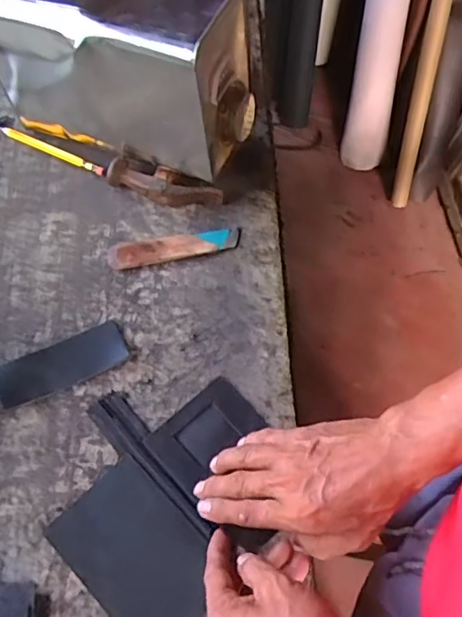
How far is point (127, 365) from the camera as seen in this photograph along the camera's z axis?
0.50 meters

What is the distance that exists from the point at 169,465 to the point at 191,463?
0.02 meters

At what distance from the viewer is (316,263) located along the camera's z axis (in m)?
1.45

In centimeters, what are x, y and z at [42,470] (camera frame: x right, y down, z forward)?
(-15.8, 13.6, 45.9)

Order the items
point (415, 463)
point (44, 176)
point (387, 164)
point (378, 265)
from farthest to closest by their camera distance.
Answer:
point (387, 164), point (378, 265), point (44, 176), point (415, 463)

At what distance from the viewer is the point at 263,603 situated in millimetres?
337

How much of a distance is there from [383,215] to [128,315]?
1.22 m

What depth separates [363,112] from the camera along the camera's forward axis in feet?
5.57

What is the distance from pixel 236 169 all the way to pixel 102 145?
0.478 feet

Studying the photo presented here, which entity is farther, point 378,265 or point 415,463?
point 378,265

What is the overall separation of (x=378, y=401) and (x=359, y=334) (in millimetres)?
181

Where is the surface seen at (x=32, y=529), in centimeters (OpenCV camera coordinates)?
(-15.9, 17.7, 43.8)

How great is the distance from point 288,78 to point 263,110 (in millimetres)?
1172

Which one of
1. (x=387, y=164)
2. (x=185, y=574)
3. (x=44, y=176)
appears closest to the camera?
(x=185, y=574)

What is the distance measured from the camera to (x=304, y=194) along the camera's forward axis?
1609 mm

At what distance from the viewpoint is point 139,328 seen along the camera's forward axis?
52.0cm

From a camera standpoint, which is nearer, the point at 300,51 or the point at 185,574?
the point at 185,574

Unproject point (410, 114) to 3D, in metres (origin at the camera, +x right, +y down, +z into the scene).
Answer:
(0.573, -0.619, 1.765)

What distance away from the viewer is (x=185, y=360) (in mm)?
510

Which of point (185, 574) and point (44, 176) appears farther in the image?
point (44, 176)

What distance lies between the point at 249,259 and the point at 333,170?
1.23 m

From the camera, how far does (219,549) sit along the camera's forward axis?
1.324ft

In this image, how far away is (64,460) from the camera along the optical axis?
0.46 metres
